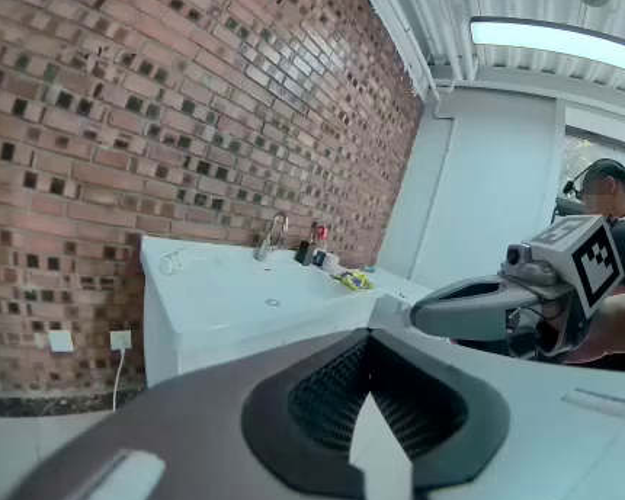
Identify the one closer to the camera: the spot at pixel (316,273) or the spot at pixel (224,195).
=> the spot at pixel (224,195)
Can you tell how far the spot at pixel (295,53) is from the camera?
=> 80.7 cm
Work out how far the spot at pixel (478,294) is from the camera's viewpoint.
=> 17.0 cm
Does the camera see the spot at pixel (394,172) at a greater distance than the spot at pixel (535,349)? Reply YES or NO.
=> YES
The spot at pixel (378,204) is how far from the camera?
=> 179.5 cm
Estimate the real-world distance between the spot at pixel (535,349) and the spot at pixel (378,204).
=> 177.7 cm
